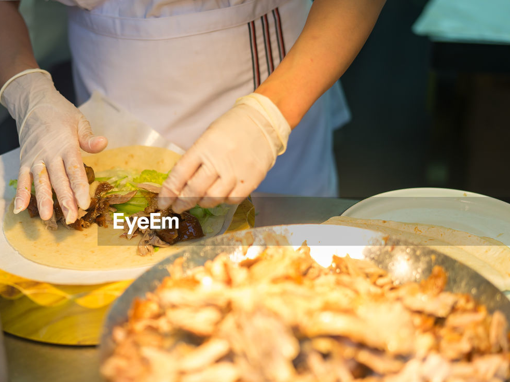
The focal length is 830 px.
Operator: Does the point at [5, 28] or the tortilla at [95, 236] sit farther from the camera?
Robot: The point at [5, 28] is more distant.
Operator: Does the point at [489, 362] or the latex glove at [49, 144] sit farther from the camera?
Robot: The latex glove at [49, 144] is more distant.
Operator: Does the point at [399, 373] or the flatbread wrap at [99, 231] sit farther from the camera?
Robot: The flatbread wrap at [99, 231] is more distant.
Operator: Judge whether the point at [206, 75] lies more than 51 cm away from the camera. (yes/no)
Robot: yes
Operator: Measure the latex glove at [49, 144] to the point at [489, 362], straight line. In centimetres, please.
Robot: Somewhere around 54.9 cm.
